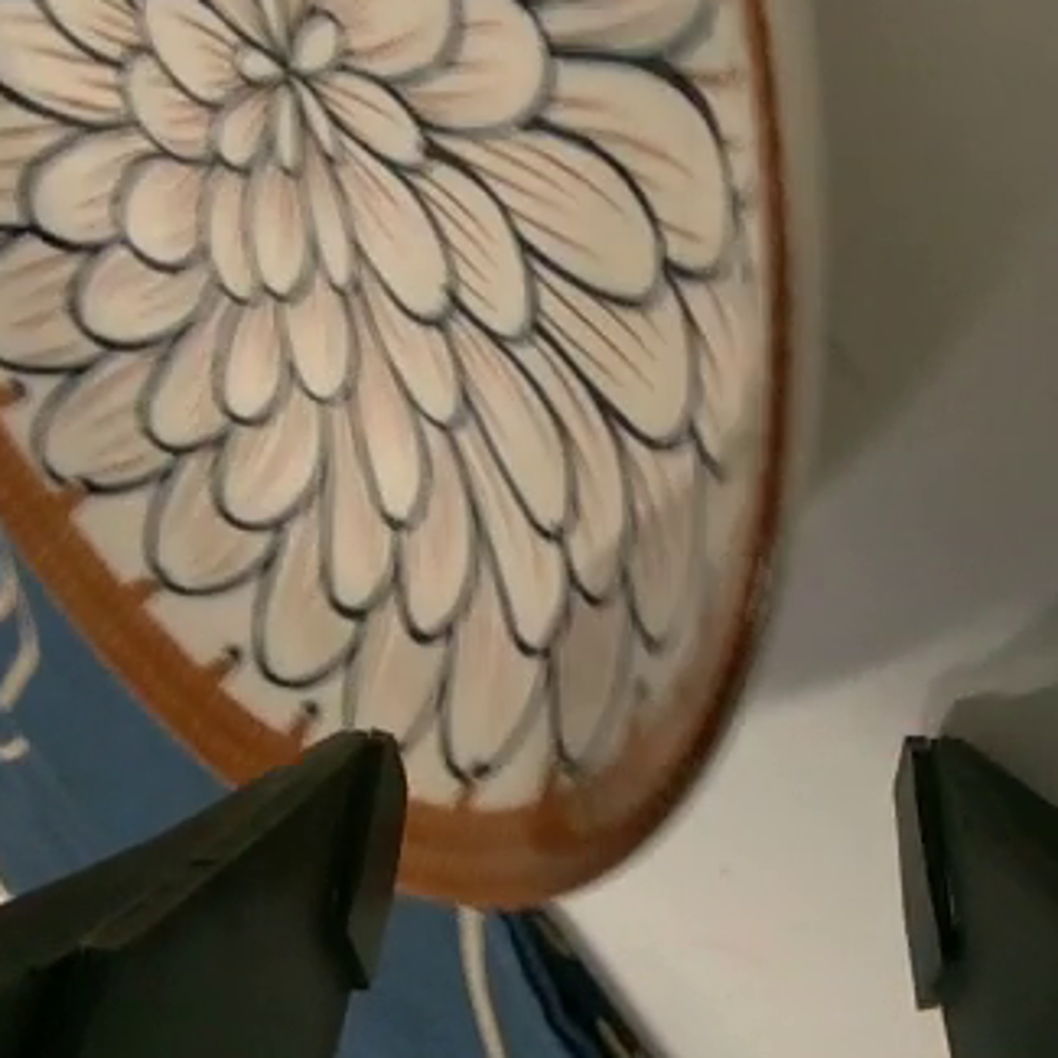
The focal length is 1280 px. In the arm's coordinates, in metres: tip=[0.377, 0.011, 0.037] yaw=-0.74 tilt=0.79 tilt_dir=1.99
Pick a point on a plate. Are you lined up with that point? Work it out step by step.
Plate: at (301, 193)
Spot straight below the gripper: (646, 763)
Error right in the image: about -0.078 m
Error up in the image: about 0.049 m
Image right, in the arm's axes = (cos(yaw), sin(yaw)) = (cos(-0.74), sin(-0.74)) = (0.738, -0.674)
Image up, in the arm's axes = (-sin(yaw), cos(yaw)) = (0.674, 0.738)
Move = error right * image right + error up * image up = -0.078 * (0.738, -0.674) + 0.049 * (0.674, 0.738) = (-0.025, 0.089) m
Goal = tip + move = (0.377, 0.011) + (-0.025, 0.089) = (0.352, 0.100) m
Distance to move = sqrt((-0.025)^2 + 0.089^2) = 0.092 m
Lined up (within 0.02 m)? 0.092 >= 0.02, so no
